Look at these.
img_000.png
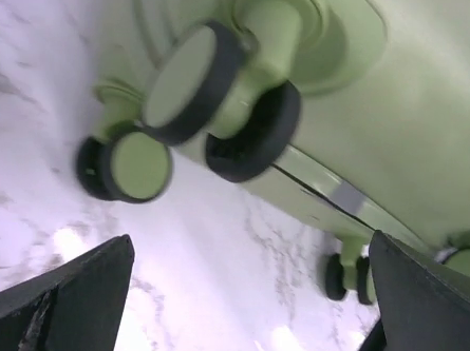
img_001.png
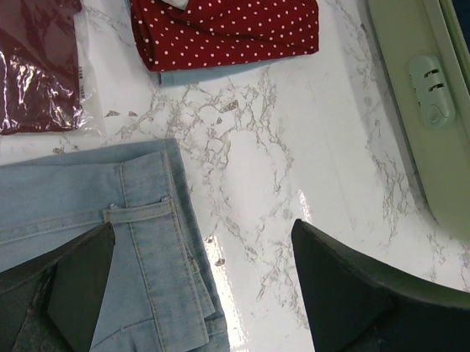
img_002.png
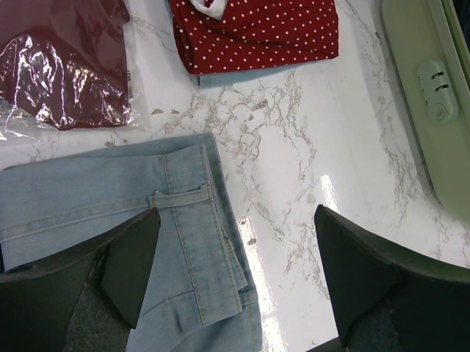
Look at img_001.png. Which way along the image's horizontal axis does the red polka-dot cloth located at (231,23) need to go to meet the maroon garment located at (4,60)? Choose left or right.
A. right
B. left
B.
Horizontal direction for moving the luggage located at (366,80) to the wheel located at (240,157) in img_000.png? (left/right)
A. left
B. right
A.
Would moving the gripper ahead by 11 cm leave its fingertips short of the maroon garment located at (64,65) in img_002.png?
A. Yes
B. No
A.
